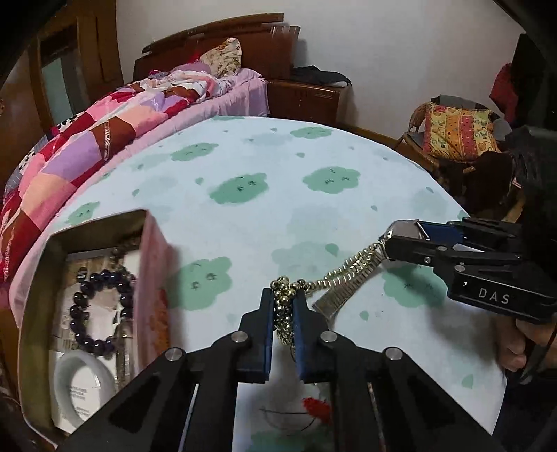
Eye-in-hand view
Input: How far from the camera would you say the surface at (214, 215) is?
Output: about 20 cm
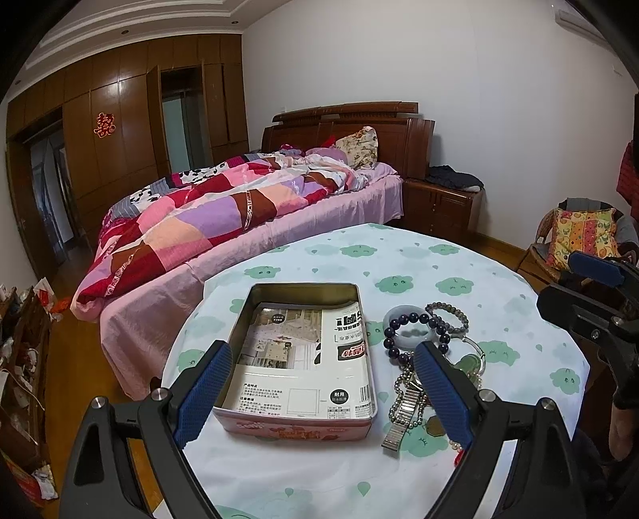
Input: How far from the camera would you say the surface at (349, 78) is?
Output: about 174 cm
